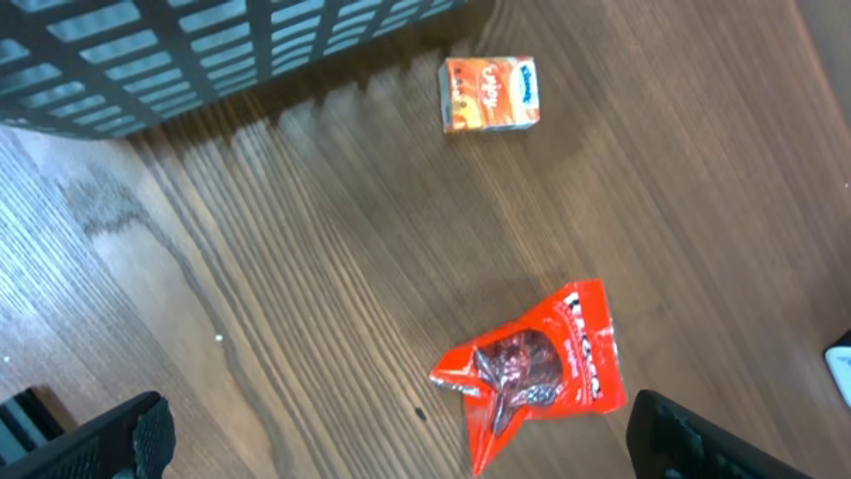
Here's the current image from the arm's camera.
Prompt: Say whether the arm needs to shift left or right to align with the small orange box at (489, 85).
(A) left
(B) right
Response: B

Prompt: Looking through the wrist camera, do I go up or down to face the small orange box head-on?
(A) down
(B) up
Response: B

